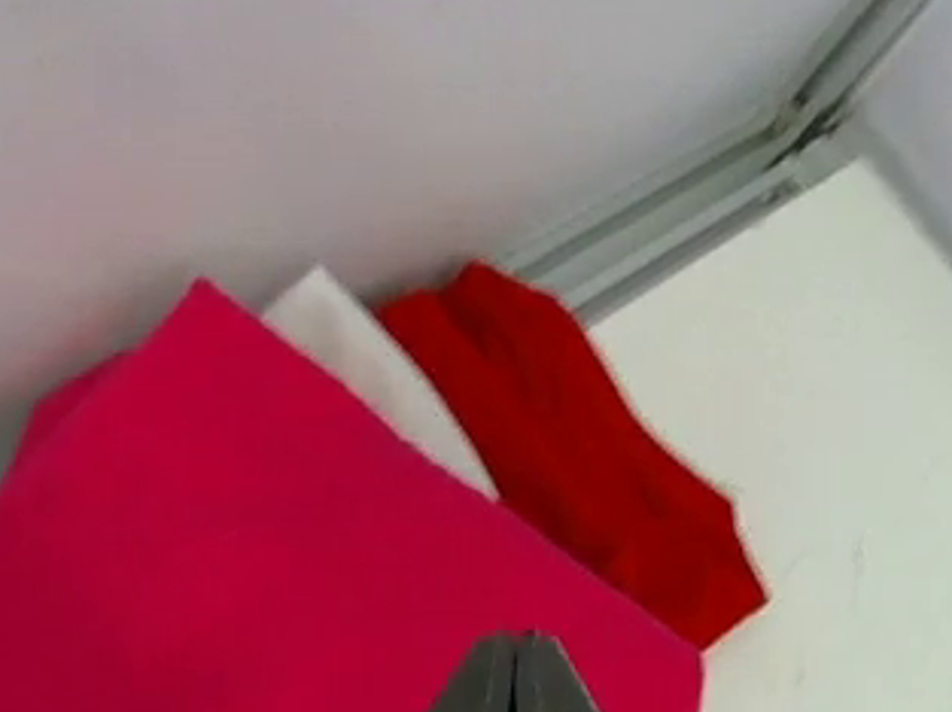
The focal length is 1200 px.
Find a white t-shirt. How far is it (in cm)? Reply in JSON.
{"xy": [375, 366], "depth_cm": 45.0}
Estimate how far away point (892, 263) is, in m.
0.672
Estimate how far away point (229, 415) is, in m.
0.390
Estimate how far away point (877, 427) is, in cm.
62.9
